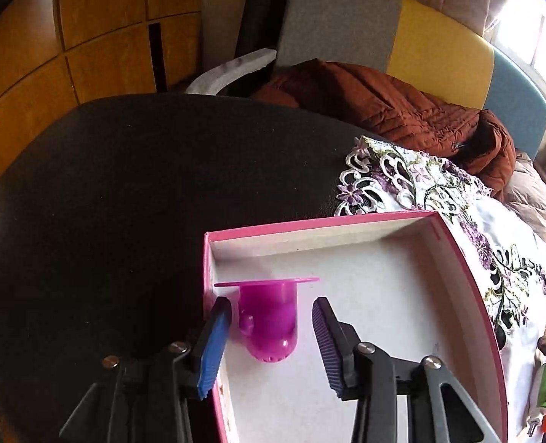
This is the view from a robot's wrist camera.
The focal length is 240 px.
Of the purple flanged cup located at (270, 319) and the pink-rimmed box located at (410, 292), which one is farther from the camera? Answer: Between the pink-rimmed box located at (410, 292) and the purple flanged cup located at (270, 319), the object deeper in the scene is the pink-rimmed box.
Using depth, how far is the pink-rimmed box located at (410, 292) from the spot at (159, 118)? Answer: Measured in 3D, the distance from the pink-rimmed box located at (410, 292) to the spot at (159, 118) is 36.9 cm.
how far away is the spot at (216, 229) from the camera in this shot Answer: The spot at (216, 229) has a depth from the camera of 17.9 cm.
Quick one: depth of the spot at (159, 118)? Answer: The depth of the spot at (159, 118) is 29.3 cm.
